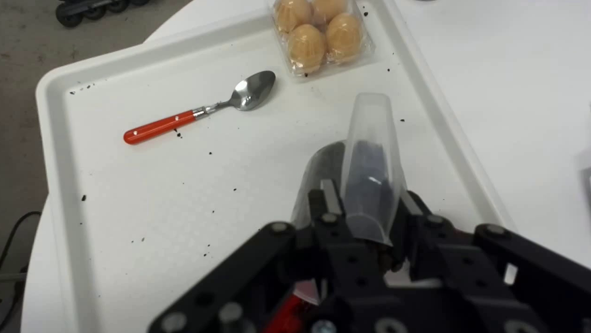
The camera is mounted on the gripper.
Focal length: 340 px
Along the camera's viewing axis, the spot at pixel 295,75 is 42.5 cm out.
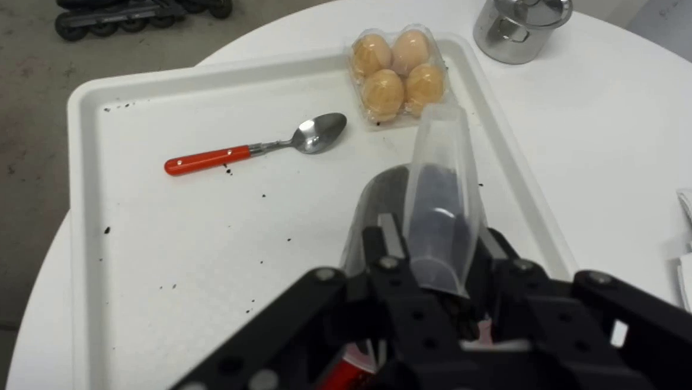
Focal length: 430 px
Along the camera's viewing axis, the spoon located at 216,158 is 44.5 cm out.
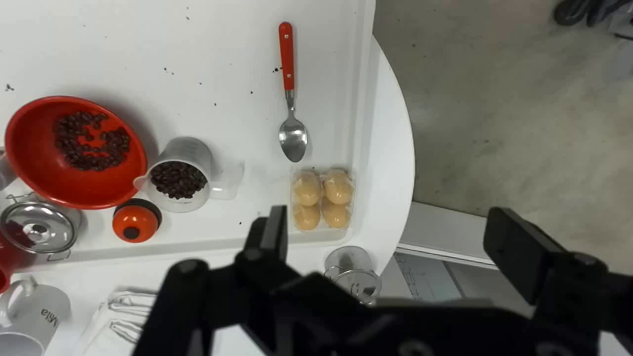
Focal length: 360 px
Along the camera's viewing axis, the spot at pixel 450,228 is 148.4 cm out.
